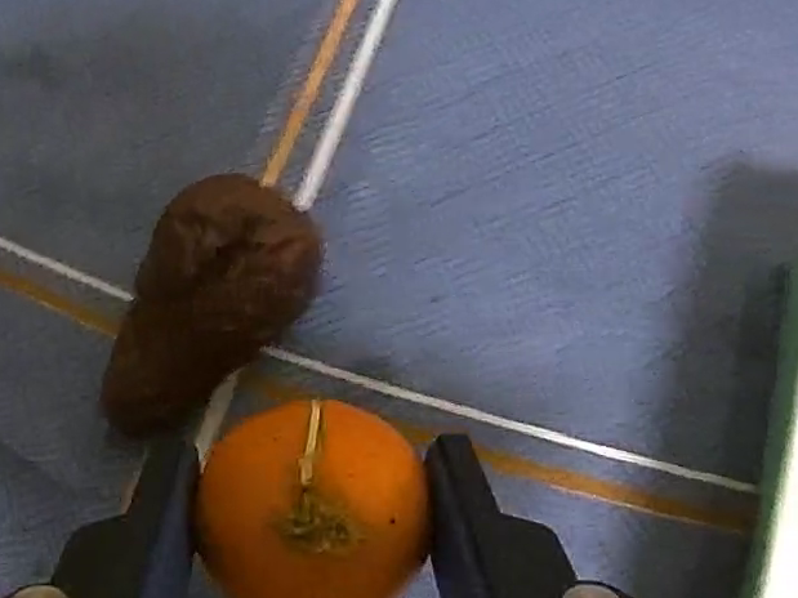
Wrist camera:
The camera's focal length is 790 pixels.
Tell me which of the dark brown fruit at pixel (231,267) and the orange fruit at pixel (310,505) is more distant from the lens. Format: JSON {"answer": "dark brown fruit"}
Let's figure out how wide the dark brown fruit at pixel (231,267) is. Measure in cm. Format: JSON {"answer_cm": 2.7}
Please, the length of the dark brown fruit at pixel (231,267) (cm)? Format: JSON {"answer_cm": 5.3}
